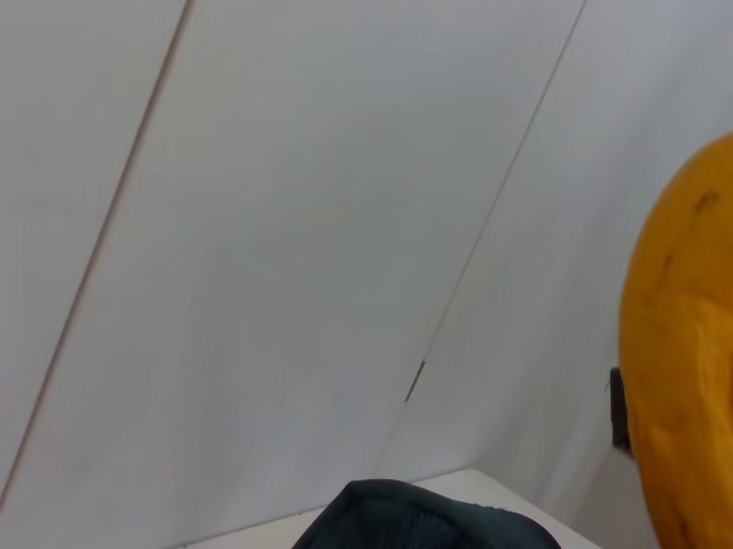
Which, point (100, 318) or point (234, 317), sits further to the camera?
point (234, 317)

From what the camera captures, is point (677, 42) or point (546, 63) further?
point (677, 42)

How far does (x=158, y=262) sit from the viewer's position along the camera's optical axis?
35.0 cm

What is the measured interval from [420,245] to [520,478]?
0.63 m

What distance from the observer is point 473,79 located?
0.51 metres

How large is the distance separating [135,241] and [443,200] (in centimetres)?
27.3

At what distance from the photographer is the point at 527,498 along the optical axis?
1126 mm

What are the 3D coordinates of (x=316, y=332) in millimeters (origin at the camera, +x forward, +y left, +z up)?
(483, 29, -38)

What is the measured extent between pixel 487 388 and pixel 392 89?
1.458 feet

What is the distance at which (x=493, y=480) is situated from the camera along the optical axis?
87.4 cm

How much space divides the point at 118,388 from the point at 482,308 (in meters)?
0.40

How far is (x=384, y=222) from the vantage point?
0.49 metres

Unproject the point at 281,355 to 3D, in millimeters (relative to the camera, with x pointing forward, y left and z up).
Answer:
(463, 51, -52)

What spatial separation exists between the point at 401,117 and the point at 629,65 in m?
0.38

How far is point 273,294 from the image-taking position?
16.91 inches

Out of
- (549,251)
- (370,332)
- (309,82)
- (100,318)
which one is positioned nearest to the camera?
(100,318)

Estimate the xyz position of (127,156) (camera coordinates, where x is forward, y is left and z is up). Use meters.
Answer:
(0.312, 0.103, 0.054)

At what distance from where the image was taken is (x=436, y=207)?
53.8 cm

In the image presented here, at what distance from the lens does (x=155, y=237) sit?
1.123 ft

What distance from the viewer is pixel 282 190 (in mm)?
398

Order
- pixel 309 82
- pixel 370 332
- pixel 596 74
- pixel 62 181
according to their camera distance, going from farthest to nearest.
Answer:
pixel 596 74, pixel 370 332, pixel 309 82, pixel 62 181

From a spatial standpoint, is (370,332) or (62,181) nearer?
(62,181)

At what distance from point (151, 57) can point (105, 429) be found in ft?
0.63
